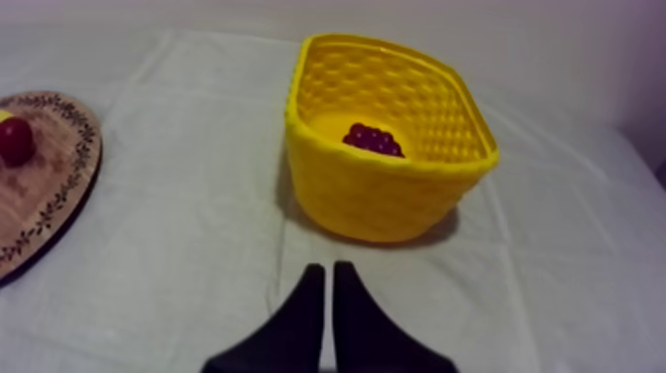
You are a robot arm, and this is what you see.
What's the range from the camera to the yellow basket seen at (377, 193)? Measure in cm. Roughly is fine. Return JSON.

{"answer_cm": 27}

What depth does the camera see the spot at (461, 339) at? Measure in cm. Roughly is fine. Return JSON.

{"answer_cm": 28}

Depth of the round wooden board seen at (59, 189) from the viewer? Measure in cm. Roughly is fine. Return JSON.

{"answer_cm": 29}

